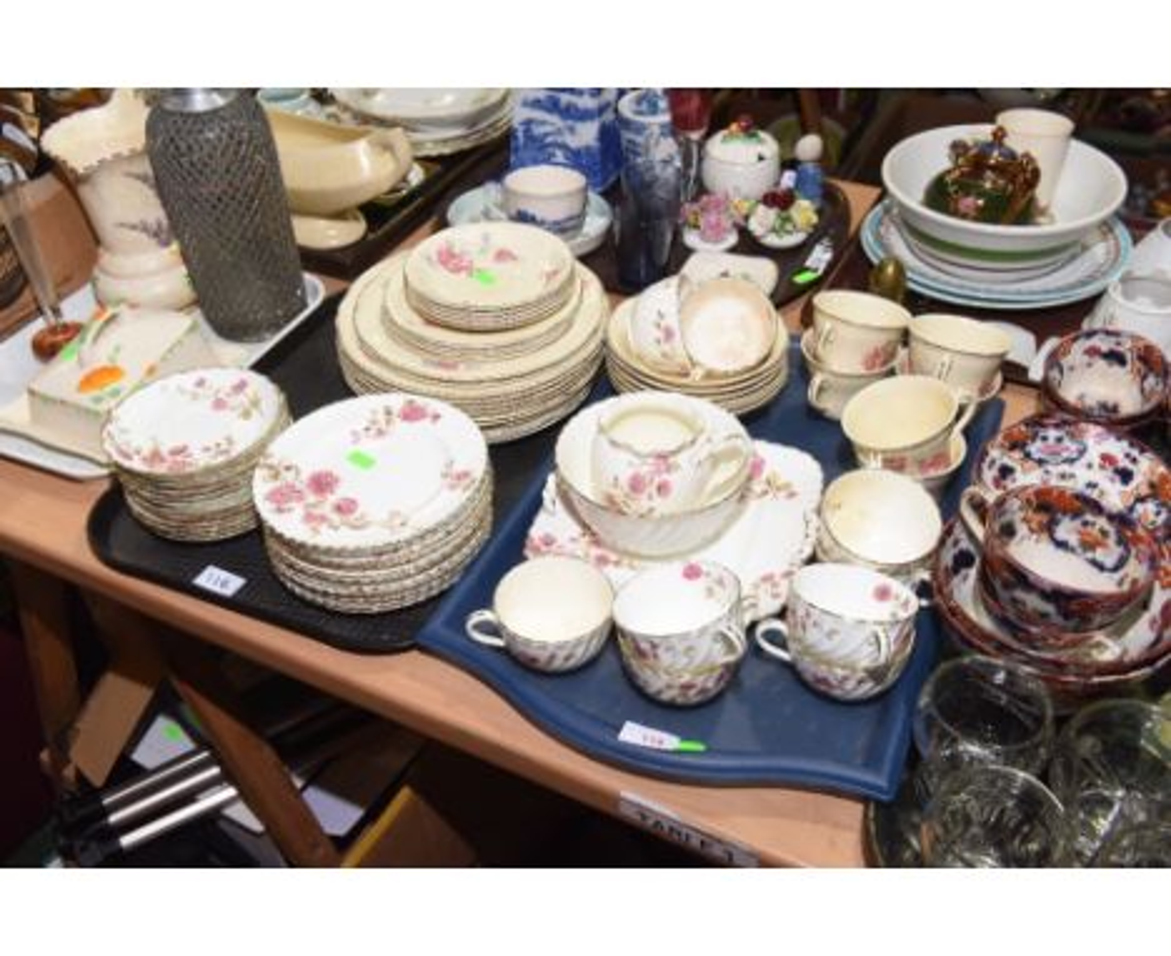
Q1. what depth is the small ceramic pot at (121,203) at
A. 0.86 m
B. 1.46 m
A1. B

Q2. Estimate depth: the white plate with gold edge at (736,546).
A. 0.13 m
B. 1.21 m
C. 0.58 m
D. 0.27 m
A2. B

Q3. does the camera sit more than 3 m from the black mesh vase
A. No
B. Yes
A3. A

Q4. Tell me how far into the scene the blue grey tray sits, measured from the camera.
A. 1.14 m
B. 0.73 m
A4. A

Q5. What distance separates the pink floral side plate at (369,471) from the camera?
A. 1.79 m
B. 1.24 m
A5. B

